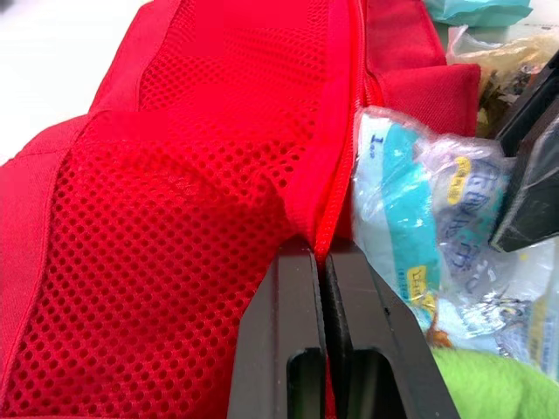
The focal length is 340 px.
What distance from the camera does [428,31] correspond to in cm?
18.2

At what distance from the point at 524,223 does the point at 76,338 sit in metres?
0.13

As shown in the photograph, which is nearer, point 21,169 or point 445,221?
point 445,221

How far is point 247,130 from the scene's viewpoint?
115 millimetres

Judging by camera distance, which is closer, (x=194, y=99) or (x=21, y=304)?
(x=21, y=304)

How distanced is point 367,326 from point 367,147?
0.172 ft

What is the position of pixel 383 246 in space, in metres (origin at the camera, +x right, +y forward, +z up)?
(0.029, 0.098, -0.010)

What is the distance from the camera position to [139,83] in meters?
0.15

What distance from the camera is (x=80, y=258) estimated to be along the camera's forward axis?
0.11 metres

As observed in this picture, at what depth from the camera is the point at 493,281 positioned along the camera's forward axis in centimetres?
10.6

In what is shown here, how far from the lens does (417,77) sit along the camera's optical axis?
0.467 feet

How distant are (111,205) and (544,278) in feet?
0.46

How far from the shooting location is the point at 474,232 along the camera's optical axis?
0.337 feet

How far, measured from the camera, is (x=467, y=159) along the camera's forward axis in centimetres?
10.0

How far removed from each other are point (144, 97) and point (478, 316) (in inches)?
5.96

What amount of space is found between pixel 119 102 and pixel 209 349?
11.2 centimetres

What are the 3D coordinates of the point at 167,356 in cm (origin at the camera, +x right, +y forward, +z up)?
(-3.2, 9.3, -4.0)

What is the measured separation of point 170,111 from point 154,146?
0.02 meters

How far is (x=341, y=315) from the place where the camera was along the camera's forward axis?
0.06m

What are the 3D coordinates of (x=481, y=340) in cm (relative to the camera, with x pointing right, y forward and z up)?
(6.2, 10.6, -4.1)

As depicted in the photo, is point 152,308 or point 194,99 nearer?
point 152,308
